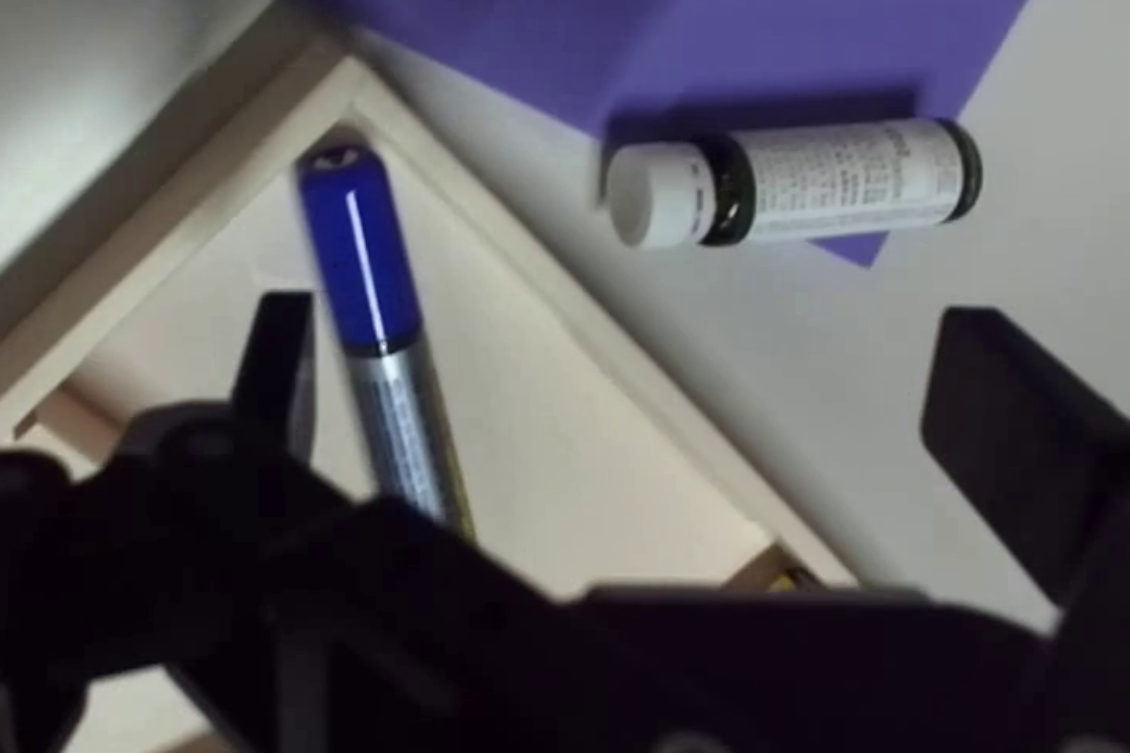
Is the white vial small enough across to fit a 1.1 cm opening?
No.
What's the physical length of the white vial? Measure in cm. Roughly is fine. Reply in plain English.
Roughly 8 cm at its longest.
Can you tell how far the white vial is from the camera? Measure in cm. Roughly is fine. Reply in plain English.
It's roughly 23 cm from the lens.
